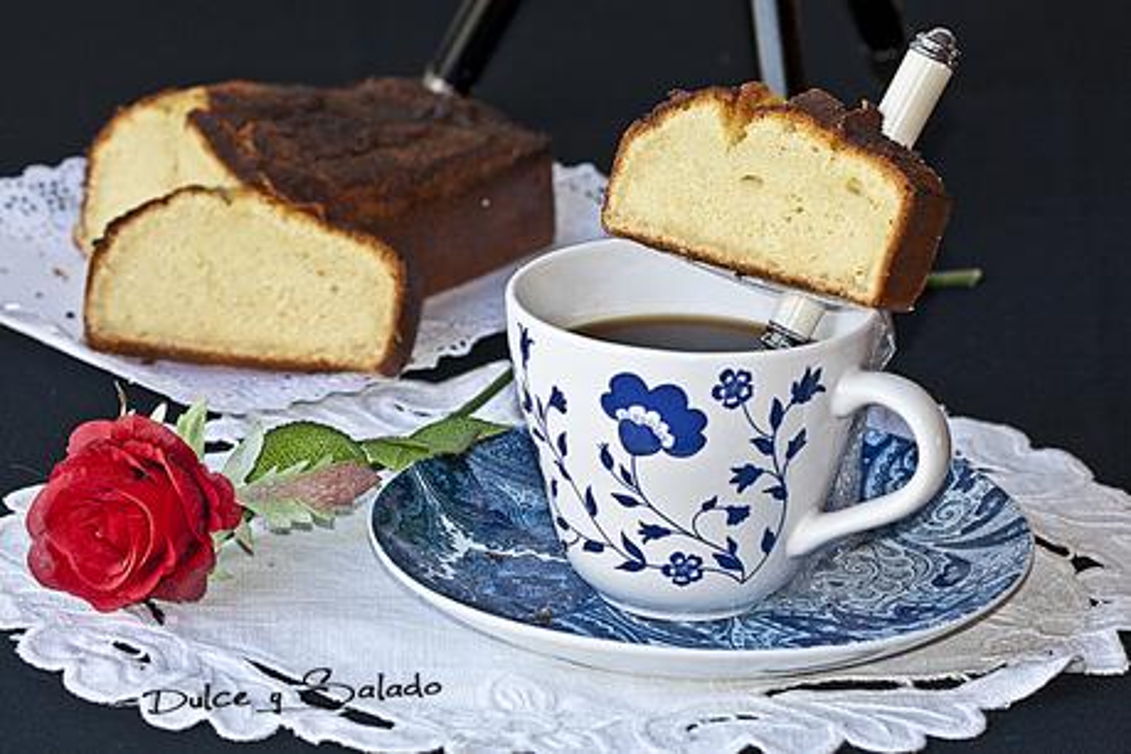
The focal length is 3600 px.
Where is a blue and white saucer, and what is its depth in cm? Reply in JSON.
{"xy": [794, 629], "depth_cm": 83.9}
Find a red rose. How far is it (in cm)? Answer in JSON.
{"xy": [129, 516], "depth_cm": 84.4}
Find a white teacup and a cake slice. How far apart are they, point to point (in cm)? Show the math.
White teacup: pixel (696, 432), depth ≈ 82.5 cm
Cake slice: pixel (782, 193), depth ≈ 82.6 cm
Offset in the image plane ≈ 5.8 cm
Depth offset = 82.6 − 82.5 = 0.1 cm
Total distance = √(offset in the image plane² + depth offset²) = √(5.8² + 0.1²) = 5.8 cm
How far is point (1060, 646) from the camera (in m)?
0.848
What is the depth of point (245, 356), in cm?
107.2
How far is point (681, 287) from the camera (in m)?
0.887
